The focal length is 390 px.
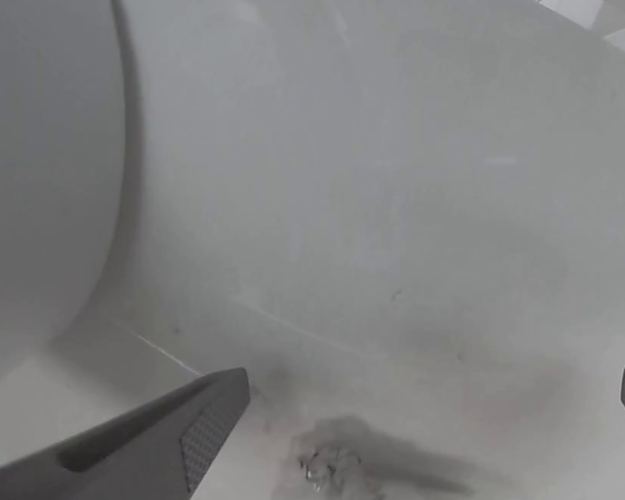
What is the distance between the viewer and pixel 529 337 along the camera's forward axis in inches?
4.41

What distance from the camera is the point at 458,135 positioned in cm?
9.9

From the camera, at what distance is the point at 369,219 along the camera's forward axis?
113 mm

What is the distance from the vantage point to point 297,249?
122 millimetres

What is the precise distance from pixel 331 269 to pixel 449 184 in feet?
0.142

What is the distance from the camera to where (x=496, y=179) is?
0.100m

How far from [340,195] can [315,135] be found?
1.9cm

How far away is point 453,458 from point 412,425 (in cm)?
2.3

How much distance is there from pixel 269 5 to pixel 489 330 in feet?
0.386

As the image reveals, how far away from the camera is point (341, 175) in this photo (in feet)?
0.366

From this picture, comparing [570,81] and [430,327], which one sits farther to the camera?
[430,327]

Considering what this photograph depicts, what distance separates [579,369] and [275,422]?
10.8 centimetres

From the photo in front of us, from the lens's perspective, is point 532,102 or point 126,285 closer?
point 532,102

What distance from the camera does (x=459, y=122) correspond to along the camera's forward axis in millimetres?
98

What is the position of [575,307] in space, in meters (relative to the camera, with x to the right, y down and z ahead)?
(0.080, 0.021, 0.105)

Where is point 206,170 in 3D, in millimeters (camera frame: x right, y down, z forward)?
(-33, -24, 122)

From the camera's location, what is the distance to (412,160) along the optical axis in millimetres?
105

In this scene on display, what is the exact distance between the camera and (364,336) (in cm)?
12.5

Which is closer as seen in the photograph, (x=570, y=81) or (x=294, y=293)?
(x=570, y=81)

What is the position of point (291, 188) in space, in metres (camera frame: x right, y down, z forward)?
(-0.006, -0.018, 0.117)

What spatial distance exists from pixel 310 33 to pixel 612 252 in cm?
11.1
